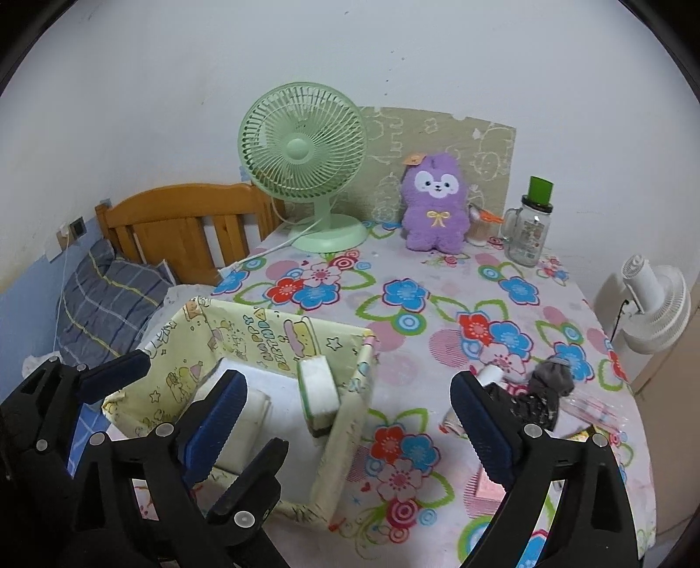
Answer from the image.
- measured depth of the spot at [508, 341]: 33 cm
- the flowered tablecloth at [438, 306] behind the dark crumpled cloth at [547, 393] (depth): 17 cm
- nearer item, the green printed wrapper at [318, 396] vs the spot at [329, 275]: The green printed wrapper at [318, 396]
